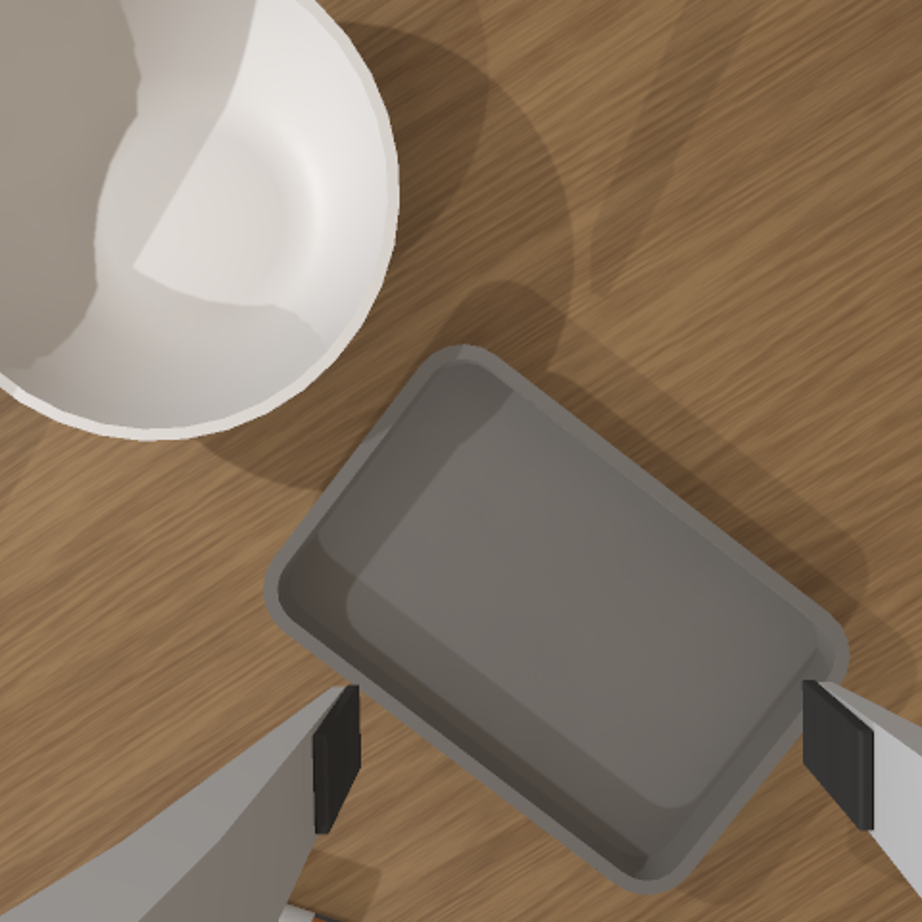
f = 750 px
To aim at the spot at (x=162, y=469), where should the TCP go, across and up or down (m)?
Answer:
0.117 left, 0.045 up
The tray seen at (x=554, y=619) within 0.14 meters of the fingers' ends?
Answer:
Yes
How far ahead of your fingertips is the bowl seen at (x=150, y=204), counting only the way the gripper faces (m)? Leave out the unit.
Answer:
0.072
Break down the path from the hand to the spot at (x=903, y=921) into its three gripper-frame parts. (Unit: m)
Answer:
0.102 right, 0.089 down, 0.078 forward
